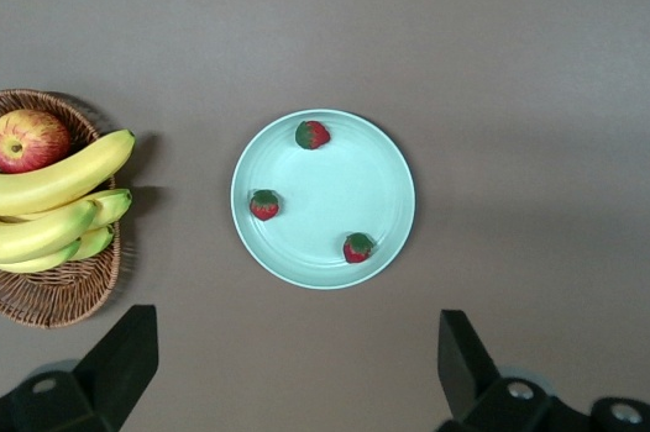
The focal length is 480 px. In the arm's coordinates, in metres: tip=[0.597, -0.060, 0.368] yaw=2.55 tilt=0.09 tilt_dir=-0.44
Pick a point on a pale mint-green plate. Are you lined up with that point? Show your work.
Pale mint-green plate: at (347, 186)
Spot straight below the gripper: (350, 177)
Gap right in the image ≈ -0.003 m
Gap up in the image ≈ -0.009 m
Image right, in the arm's axes = (cos(yaw), sin(yaw)) = (cos(2.55), sin(2.55)) = (-0.830, 0.558)
Image up, in the arm's axes = (-sin(yaw), cos(yaw)) = (-0.558, -0.830)
Move = gap right × image right + gap up × image up = -0.003 × (-0.830, 0.558) + (-0.009) × (-0.558, -0.830) = (0.008, 0.006) m
Goal = tip + move = (0.597, -0.060) + (0.008, 0.006) = (0.605, -0.054) m
Length of the move = √(0.008² + 0.006²) = 0.010 m
Lined up (within 0.02 m)? 0.010 < 0.02, so yes
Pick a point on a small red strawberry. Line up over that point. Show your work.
Small red strawberry: at (313, 135)
Spot straight below the gripper: (350, 177)
Gap right in the image ≈ -0.037 m
Gap up in the image ≈ 0.050 m
Image right, in the arm's axes = (cos(yaw), sin(yaw)) = (cos(2.55), sin(2.55)) = (-0.830, 0.558)
Image up, in the arm's axes = (-sin(yaw), cos(yaw)) = (-0.558, -0.830)
Move = gap right × image right + gap up × image up = -0.037 × (-0.830, 0.558) + 0.050 × (-0.558, -0.830) = (0.003, -0.062) m
Goal = tip + move = (0.597, -0.060) + (0.003, -0.062) = (0.600, -0.122) m
Length of the move = √(0.003² + (-0.062)²) = 0.062 m
Lined up already (within 0.02 m)? 0.062 ≥ 0.02, so no
